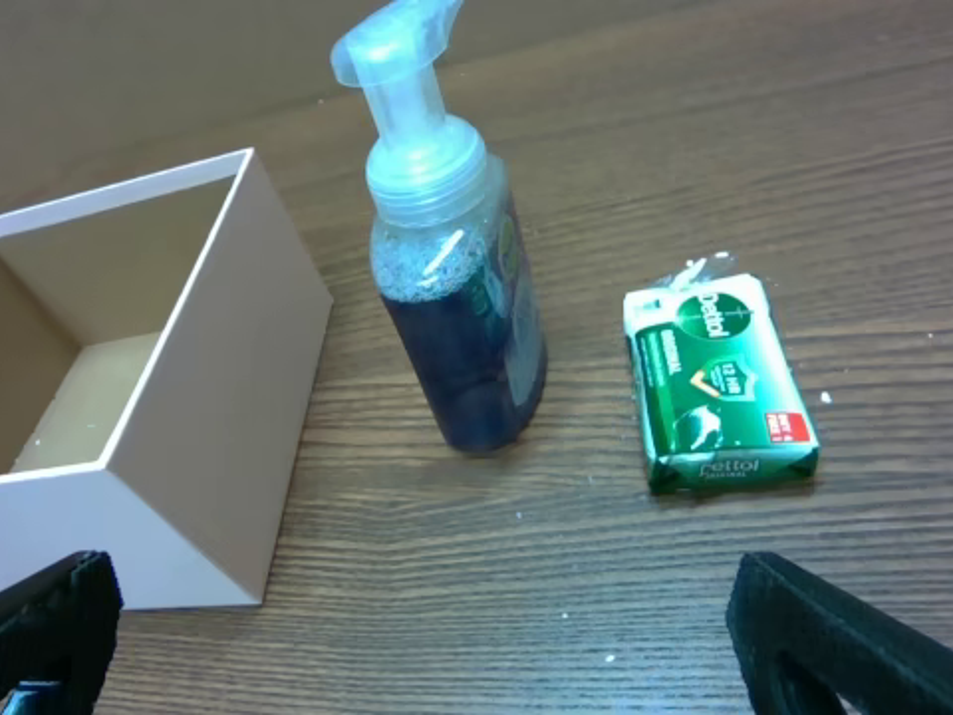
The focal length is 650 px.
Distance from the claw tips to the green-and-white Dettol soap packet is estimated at 16.9 centimeters.
